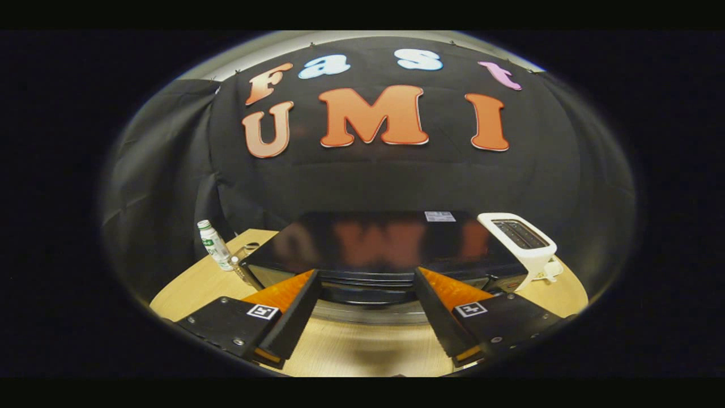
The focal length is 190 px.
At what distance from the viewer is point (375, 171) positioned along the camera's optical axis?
2.192ft

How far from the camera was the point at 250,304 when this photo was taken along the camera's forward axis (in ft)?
0.25

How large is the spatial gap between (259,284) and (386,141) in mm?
606

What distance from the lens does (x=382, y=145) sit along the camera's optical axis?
61.5cm

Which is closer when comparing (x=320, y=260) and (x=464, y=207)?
(x=320, y=260)

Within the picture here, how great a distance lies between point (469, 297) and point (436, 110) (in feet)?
2.13

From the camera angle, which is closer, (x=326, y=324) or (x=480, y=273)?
(x=480, y=273)

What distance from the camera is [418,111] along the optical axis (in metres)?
0.53

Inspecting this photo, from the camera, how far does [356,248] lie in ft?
0.86

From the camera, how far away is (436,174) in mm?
631

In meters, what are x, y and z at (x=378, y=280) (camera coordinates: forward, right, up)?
(0.191, 0.011, -0.087)

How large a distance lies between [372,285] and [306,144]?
664 millimetres

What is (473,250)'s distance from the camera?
0.750ft

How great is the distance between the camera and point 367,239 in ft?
0.94

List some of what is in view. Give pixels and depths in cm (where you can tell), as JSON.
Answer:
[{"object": "white slot toaster", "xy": [524, 243]}, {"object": "green label", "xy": [214, 245], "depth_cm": 41.2}, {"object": "pale curved bar", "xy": [371, 313]}, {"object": "round wooden table", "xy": [187, 286]}, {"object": "black toaster oven", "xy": [385, 241]}]

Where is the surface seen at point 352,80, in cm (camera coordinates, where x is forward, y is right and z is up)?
(50.8, -6.0, 54.6)

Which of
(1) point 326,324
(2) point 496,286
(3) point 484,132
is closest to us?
(2) point 496,286

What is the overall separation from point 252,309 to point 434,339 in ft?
1.02
